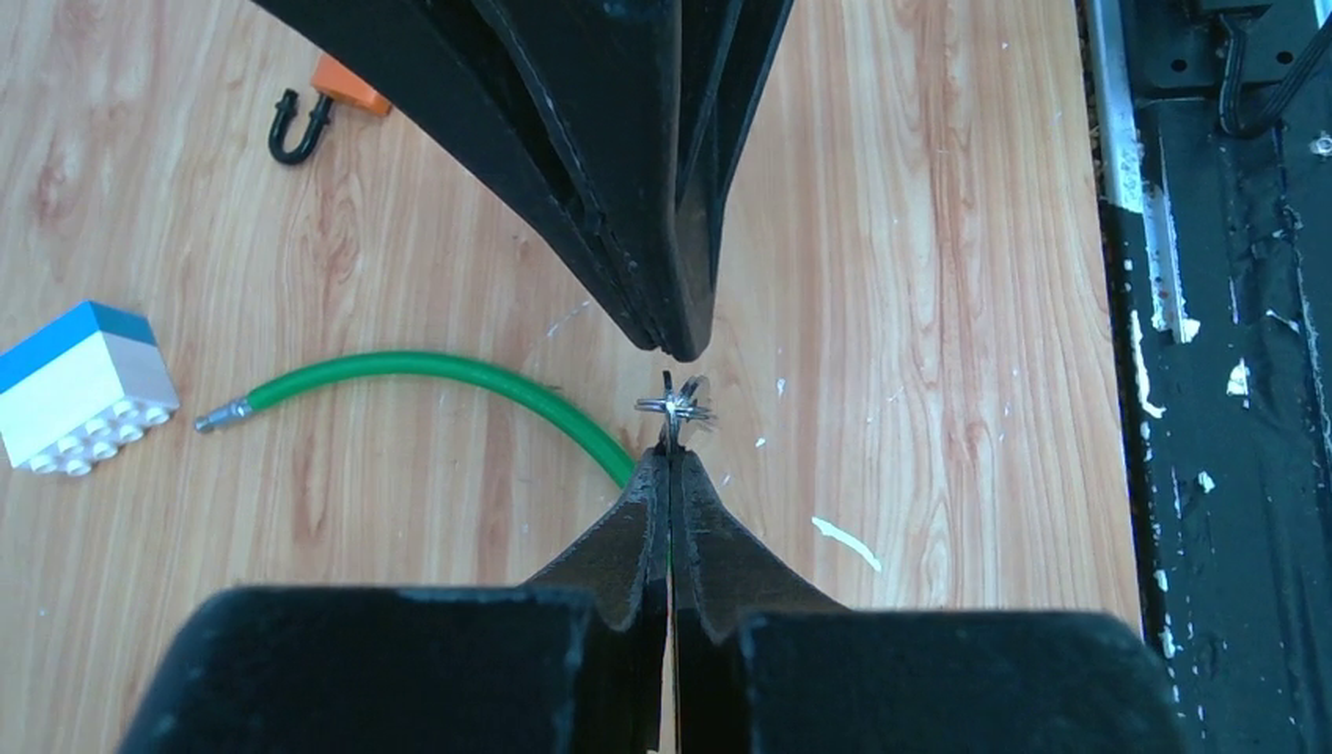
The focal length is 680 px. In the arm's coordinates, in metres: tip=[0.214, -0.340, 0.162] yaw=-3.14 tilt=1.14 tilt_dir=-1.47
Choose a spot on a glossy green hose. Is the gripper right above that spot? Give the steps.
Glossy green hose: pixel (390, 362)
Spot straight below the gripper: (745, 504)
Gap right in the image ~ -0.165 m
Gap up in the image ~ 0.064 m
Image right, in the arm's axes = (cos(yaw), sin(yaw)) = (cos(-3.14), sin(-3.14)) = (-1.000, -0.002)
Image up, in the arm's axes = (-sin(yaw), cos(yaw)) = (0.002, -1.000)
Move = gap right * image right + gap up * image up = -0.165 * (-1.000, -0.002) + 0.064 * (0.002, -1.000) = (0.165, -0.064) m
Goal = tip + move = (0.214, -0.340) + (0.165, -0.064) = (0.379, -0.404) m
Length of the move = sqrt(0.165**2 + (-0.064)**2) = 0.177 m
Lined up (within 0.02 m)? 0.177 >= 0.02, so no
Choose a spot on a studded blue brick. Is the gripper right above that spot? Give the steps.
Studded blue brick: pixel (95, 318)
Spot straight below the gripper: (745, 504)
Gap right in the image ~ -0.311 m
Gap up in the image ~ 0.085 m
Image right, in the arm's axes = (cos(yaw), sin(yaw)) = (cos(-3.14), sin(-3.14)) = (-1.000, -0.002)
Image up, in the arm's axes = (-sin(yaw), cos(yaw)) = (0.002, -1.000)
Move = gap right * image right + gap up * image up = -0.311 * (-1.000, -0.002) + 0.085 * (0.002, -1.000) = (0.311, -0.084) m
Goal = tip + move = (0.214, -0.340) + (0.311, -0.084) = (0.525, -0.424) m
Length of the move = sqrt(0.311**2 + (-0.084)**2) = 0.322 m
Lined up (within 0.02 m)? 0.322 >= 0.02, so no
